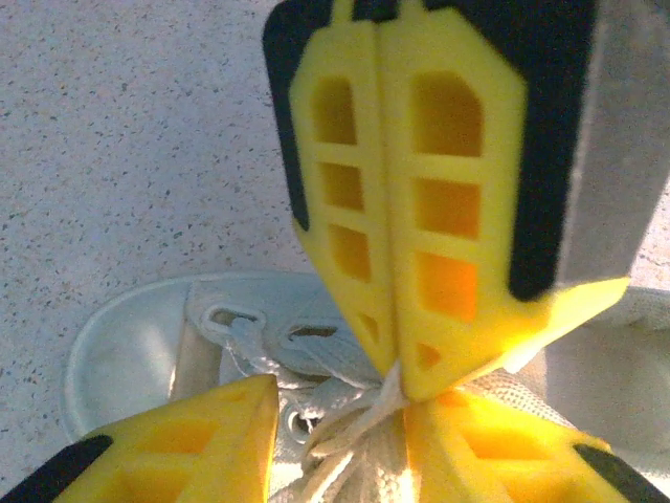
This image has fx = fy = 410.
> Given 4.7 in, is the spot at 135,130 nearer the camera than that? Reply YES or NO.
NO
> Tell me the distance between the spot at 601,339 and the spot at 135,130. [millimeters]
About 263 mm apart.
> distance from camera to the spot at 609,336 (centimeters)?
Estimated at 14.2 cm.
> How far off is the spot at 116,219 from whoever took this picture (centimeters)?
About 22.2 cm.
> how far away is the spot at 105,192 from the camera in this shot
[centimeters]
Roughly 22.9 cm.
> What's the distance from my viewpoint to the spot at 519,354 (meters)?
That's 0.054 m.
